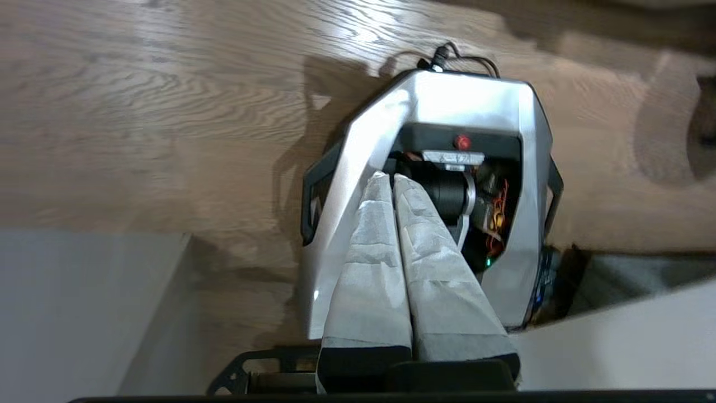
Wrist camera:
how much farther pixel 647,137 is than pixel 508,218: 0.296 metres
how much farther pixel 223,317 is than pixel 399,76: 0.397 metres
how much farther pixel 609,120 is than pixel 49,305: 0.405 metres
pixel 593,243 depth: 1.244 metres
